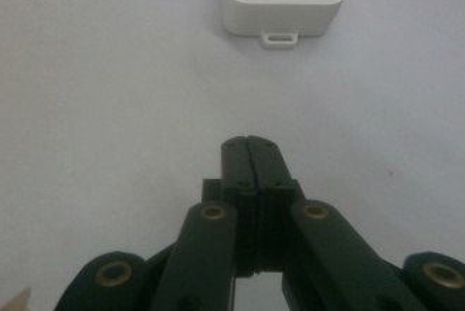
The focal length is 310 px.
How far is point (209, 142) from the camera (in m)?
0.167
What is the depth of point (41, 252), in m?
0.142
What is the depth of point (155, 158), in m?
0.162
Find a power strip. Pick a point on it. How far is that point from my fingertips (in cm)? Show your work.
Where the fingertips would meet: at (243, 158), depth ≈ 11.2 cm
Power strip: at (281, 3), depth ≈ 17.2 cm
Forward = object depth - fingertip depth = 17.2 - 11.2 = 6.0 cm
Right of the fingertips ≈ 2.6 cm
Down from the fingertips ≈ -8.3 cm
Total distance = sqrt(forward^2 + right^2 + down^2) = sqrt(6.0^2 + 2.6^2 + (-8.3)^2) = 10.6 cm
